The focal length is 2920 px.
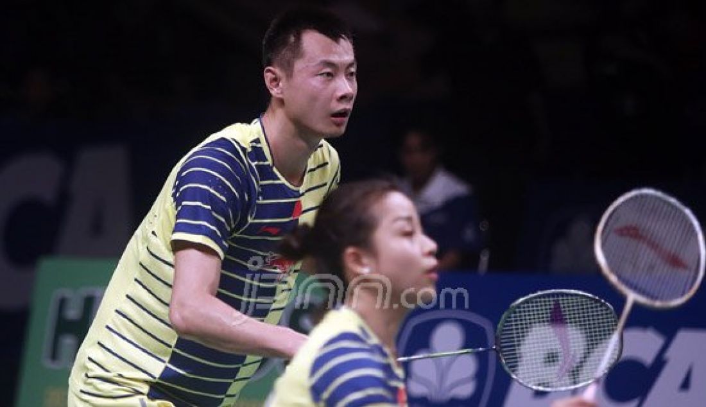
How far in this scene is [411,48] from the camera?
22.8 metres

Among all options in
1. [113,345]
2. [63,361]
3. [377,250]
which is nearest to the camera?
[377,250]

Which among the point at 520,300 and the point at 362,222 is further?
the point at 520,300

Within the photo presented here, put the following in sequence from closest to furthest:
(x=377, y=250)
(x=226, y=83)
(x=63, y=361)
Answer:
(x=377, y=250)
(x=63, y=361)
(x=226, y=83)

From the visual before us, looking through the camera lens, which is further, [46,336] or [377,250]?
[46,336]

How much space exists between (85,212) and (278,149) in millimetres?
9730

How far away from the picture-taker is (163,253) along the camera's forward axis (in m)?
8.40

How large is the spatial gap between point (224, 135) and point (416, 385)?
5.79m

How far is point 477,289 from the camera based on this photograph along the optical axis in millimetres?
14078

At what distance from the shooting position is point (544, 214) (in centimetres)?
1705

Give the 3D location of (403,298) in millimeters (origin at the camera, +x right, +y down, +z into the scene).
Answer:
(123, 232, 7117)

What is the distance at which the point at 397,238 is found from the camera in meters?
7.17

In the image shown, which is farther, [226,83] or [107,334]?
[226,83]

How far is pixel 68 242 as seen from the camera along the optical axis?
18.4m

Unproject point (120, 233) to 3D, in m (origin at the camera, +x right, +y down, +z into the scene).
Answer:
(-1.45, 0.19, 18.23)

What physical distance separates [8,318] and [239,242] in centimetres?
984

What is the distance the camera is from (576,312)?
968 centimetres

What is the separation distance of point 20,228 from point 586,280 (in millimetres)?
6022

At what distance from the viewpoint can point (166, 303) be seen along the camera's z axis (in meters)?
8.41

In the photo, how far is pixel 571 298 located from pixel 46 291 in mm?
7335

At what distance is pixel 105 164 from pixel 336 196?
1120cm

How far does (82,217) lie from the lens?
1837 cm

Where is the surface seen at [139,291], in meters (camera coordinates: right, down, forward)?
(-0.62, 0.26, 8.50)
